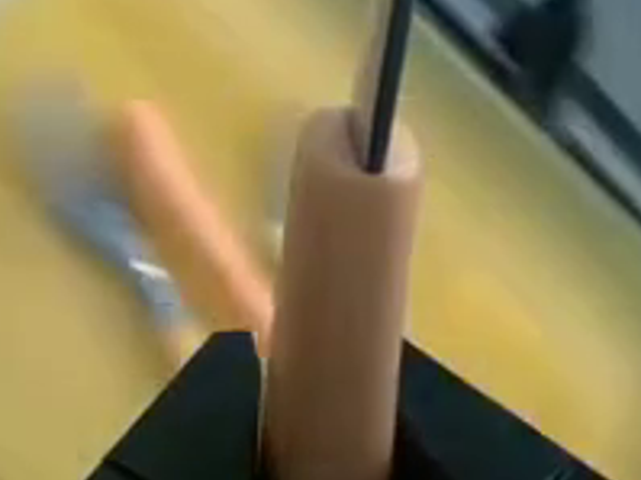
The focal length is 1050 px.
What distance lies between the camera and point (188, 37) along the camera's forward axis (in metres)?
0.360

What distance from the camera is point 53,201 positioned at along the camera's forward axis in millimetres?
320

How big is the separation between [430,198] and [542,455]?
0.999ft

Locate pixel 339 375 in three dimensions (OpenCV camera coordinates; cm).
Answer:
(0.1, 1.0, 8.2)

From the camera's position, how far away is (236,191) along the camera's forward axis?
1.154ft

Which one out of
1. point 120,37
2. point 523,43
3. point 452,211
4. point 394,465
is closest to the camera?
point 394,465

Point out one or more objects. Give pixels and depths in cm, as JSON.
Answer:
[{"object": "orange-handled utensil", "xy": [336, 281], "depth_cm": 8.1}]

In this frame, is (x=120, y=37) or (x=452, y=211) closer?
(x=120, y=37)

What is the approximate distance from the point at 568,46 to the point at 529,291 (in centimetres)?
9.8

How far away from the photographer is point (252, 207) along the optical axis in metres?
0.352

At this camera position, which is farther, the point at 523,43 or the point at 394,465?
the point at 523,43

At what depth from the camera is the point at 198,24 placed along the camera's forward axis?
1.186 feet

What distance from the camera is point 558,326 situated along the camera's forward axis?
397mm

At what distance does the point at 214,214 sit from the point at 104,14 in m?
0.080

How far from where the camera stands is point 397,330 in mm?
84

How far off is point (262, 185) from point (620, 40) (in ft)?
5.622

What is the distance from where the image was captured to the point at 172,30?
359 millimetres

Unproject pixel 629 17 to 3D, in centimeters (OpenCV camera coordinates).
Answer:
(56.3, -41.0, 197.2)
